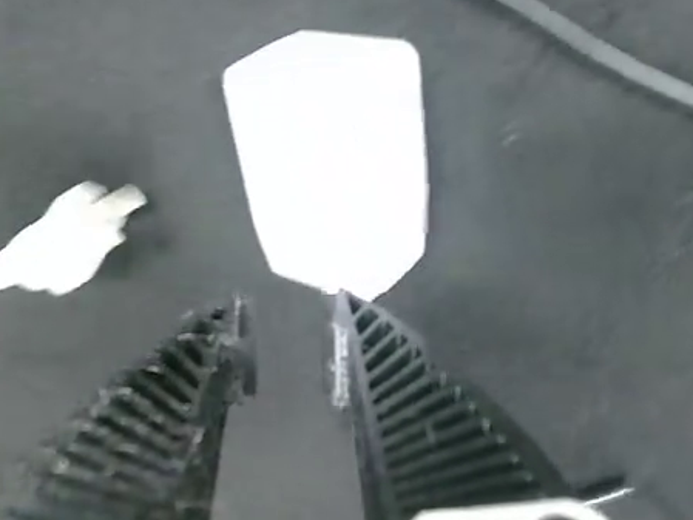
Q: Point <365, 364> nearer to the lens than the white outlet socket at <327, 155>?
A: Yes
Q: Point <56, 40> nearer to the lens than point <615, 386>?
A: Yes
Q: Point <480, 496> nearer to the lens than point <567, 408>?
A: Yes
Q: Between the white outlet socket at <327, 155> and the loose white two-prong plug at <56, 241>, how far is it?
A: As the crow flies, the loose white two-prong plug at <56, 241> to the white outlet socket at <327, 155> is 7.4 cm.
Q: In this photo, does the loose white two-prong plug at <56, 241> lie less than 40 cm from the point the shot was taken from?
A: Yes
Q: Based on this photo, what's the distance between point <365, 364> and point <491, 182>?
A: Between point <365, 364> and point <491, 182>, the distance is 6.3 cm.
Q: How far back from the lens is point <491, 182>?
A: Point <491, 182> is at a depth of 15.5 cm.
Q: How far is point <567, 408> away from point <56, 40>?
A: In the real scene, point <567, 408> and point <56, 40> are separated by 15.3 cm, point to point.
